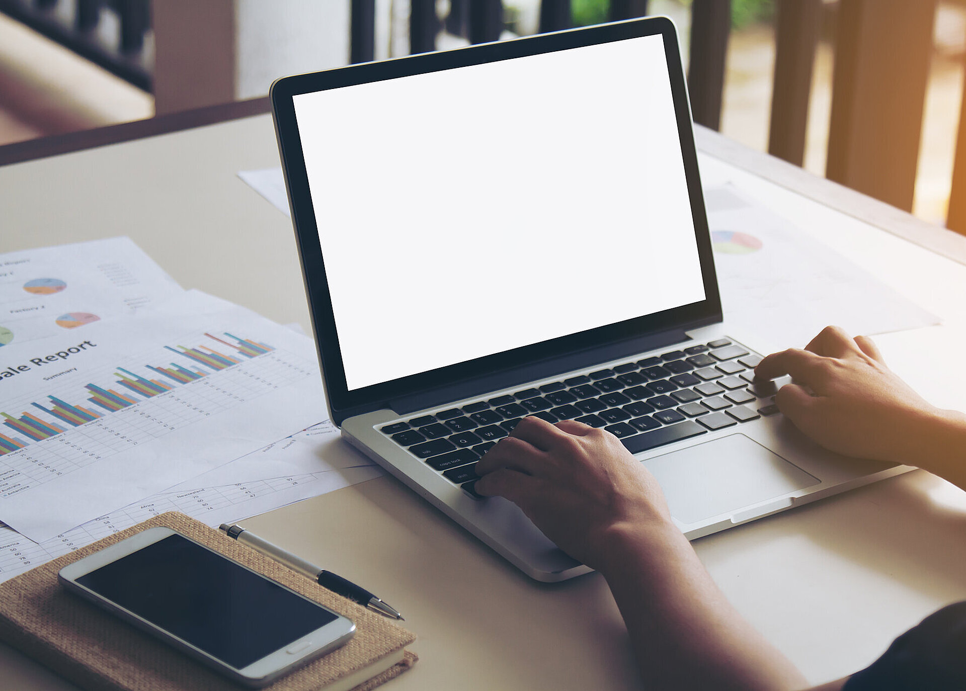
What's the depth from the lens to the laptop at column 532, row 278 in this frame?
It's roughly 94.0 cm from the lens.

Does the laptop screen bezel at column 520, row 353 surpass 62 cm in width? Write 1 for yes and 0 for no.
0

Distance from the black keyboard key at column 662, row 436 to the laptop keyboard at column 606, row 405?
About 4.7 cm.

